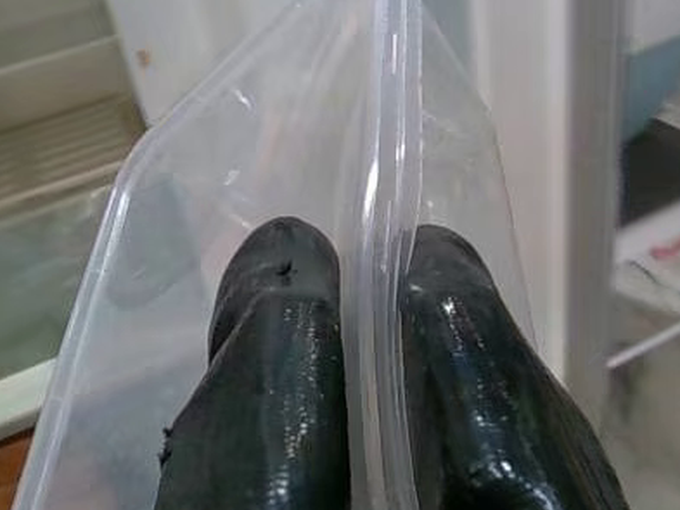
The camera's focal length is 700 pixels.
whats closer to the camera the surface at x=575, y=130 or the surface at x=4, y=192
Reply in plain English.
That's the surface at x=575, y=130.
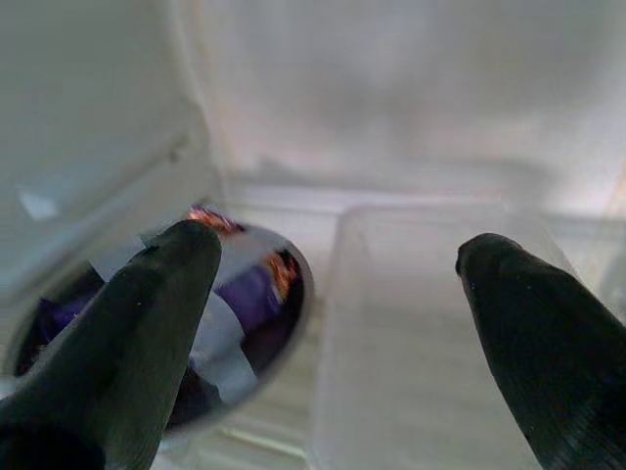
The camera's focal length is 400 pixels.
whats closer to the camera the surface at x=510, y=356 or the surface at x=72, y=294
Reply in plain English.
That's the surface at x=510, y=356.
